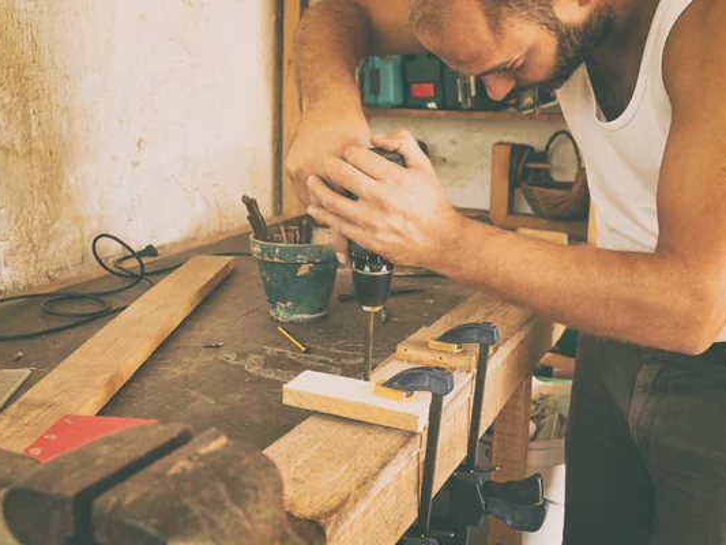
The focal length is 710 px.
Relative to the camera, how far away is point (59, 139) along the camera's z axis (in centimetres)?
168

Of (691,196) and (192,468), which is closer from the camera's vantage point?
(192,468)

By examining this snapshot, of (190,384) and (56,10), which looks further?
(56,10)

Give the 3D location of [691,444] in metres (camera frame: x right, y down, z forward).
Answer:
(0.53, 0.28, 1.15)

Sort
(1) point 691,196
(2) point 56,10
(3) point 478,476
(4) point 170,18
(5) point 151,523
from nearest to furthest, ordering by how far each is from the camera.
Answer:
1. (5) point 151,523
2. (1) point 691,196
3. (3) point 478,476
4. (2) point 56,10
5. (4) point 170,18

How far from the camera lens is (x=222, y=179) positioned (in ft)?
7.72

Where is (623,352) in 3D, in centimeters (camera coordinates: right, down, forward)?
(49, 15, 132)

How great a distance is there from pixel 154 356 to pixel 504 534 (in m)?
0.98

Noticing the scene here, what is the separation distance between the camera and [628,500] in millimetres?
1428

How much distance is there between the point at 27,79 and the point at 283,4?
1.20m

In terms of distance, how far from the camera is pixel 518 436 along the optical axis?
63.2 inches

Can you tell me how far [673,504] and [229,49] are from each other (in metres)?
1.87

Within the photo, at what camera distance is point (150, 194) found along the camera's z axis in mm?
2008

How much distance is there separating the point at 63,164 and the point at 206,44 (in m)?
0.72

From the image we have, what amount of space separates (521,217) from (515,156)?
0.25 metres

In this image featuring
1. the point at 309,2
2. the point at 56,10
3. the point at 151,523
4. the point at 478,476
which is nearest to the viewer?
the point at 151,523

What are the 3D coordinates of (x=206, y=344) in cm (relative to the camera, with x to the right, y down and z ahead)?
(-29, 13, 130)

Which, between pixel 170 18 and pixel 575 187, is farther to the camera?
pixel 575 187

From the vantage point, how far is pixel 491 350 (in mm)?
1131

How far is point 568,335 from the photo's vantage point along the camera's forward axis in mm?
2687

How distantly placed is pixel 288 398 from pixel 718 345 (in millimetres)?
711

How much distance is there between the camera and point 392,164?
94 centimetres

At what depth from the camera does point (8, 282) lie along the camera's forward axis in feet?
5.26
